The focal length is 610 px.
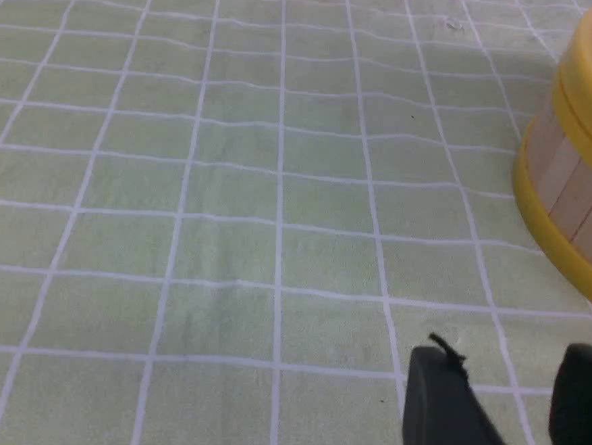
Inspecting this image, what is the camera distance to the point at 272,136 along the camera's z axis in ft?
1.307

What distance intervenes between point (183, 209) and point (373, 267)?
0.354ft

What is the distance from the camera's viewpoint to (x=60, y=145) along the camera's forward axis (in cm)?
35.6

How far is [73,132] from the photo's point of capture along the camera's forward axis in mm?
366

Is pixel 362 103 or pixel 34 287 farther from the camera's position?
pixel 362 103

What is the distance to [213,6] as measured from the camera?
0.528 m

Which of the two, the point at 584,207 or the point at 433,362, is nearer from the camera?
the point at 433,362

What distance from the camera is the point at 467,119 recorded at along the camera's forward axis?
0.458m

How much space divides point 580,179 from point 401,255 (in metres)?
0.097

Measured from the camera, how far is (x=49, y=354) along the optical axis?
0.831 ft

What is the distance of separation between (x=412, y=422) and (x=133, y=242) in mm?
227

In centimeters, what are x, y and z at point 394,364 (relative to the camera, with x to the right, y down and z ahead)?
(4.5, 6.5, 28.0)

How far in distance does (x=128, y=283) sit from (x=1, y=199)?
8.9cm

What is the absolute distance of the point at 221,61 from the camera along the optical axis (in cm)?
46.0

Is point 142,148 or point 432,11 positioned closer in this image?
point 142,148

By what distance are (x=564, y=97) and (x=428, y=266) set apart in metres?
0.114

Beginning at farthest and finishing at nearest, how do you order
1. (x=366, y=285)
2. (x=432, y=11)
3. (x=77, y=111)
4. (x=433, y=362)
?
(x=432, y=11), (x=77, y=111), (x=366, y=285), (x=433, y=362)

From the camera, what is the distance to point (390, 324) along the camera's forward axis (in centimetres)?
29.8

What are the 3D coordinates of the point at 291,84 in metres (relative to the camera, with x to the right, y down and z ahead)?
(-0.004, -0.102, 0.453)

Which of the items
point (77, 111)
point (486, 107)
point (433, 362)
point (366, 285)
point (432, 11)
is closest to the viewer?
point (433, 362)

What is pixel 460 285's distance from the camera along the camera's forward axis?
32.6 centimetres

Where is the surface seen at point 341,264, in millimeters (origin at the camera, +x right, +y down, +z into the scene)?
(24, 22, 322)
